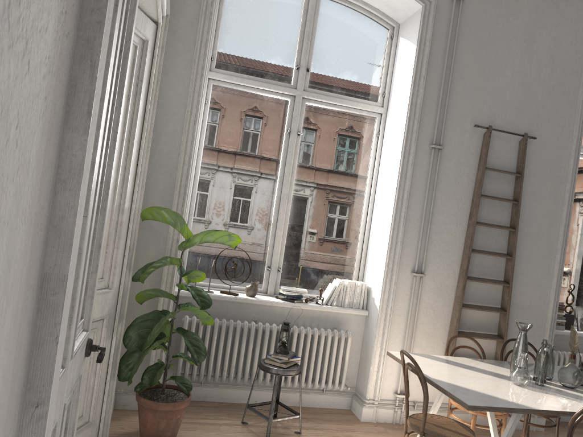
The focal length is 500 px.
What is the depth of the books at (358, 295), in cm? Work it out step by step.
Endpoints: (360, 281), (358, 308)
Real size: about 26.1 cm
Apparent size = sqrt((360 - 358)^2 + (308 - 281)^2) = 27 px
Depth = focal length * real size / apparent size = 500 * 26.1 / 27 = 483.3 cm
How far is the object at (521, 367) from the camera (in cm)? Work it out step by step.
Endpoints: (527, 353), (515, 384)
Real size: about 22.5 cm
Apparent size = sqrt((527 - 515)^2 + (384 - 353)^2) = 33 px
Depth = focal length * real size / apparent size = 500 * 22.5 / 33 = 340.9 cm
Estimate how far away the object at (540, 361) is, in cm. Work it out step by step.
Endpoints: (545, 339), (538, 382)
Real size: about 31.6 cm
Apparent size = sqrt((545 - 538)^2 + (382 - 339)^2) = 44 px
Depth = focal length * real size / apparent size = 500 * 31.6 / 44 = 359.1 cm
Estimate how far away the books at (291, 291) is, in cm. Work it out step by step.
Endpoints: (279, 290), (307, 292)
Real size: about 26.4 cm
Apparent size = sqrt((307 - 279)^2 + (292 - 290)^2) = 28 px
Depth = focal length * real size / apparent size = 500 * 26.4 / 28 = 471.4 cm
